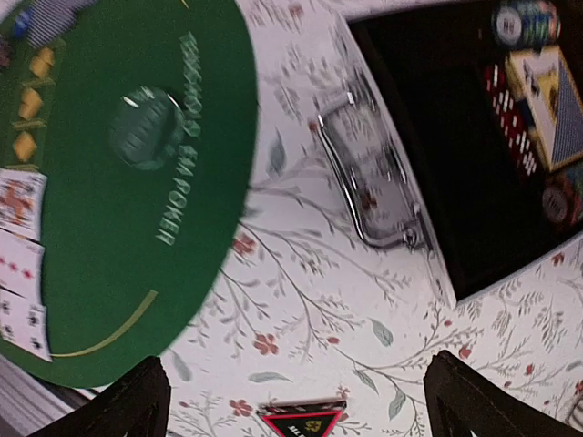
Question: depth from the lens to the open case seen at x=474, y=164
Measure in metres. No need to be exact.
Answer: 0.18 m from the camera.

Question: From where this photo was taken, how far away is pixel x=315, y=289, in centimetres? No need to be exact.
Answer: The camera is 21 cm from pixel x=315, y=289.

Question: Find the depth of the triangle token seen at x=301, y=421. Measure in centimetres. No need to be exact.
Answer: The camera is 20 cm from the triangle token seen at x=301, y=421.

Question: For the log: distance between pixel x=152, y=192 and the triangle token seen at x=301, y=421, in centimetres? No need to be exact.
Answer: My estimate is 20 cm.

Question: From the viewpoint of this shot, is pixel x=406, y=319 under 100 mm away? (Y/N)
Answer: N

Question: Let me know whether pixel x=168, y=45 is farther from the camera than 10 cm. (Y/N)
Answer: Y

